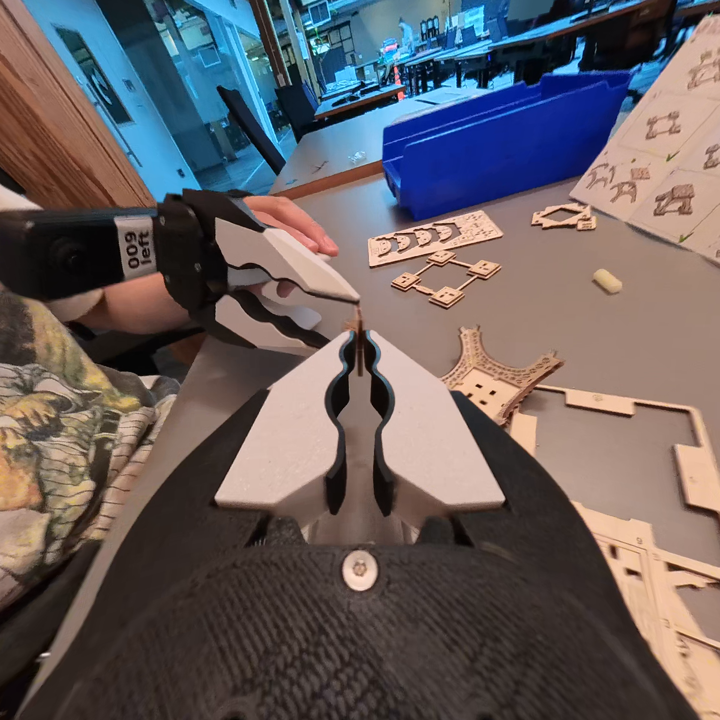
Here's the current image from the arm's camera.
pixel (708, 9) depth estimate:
129 centimeters
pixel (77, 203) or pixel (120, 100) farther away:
pixel (120, 100)
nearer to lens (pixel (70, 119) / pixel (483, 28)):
pixel (70, 119)
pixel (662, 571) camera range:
13 centimeters
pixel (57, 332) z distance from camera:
29 centimeters
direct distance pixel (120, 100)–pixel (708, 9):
515 centimeters
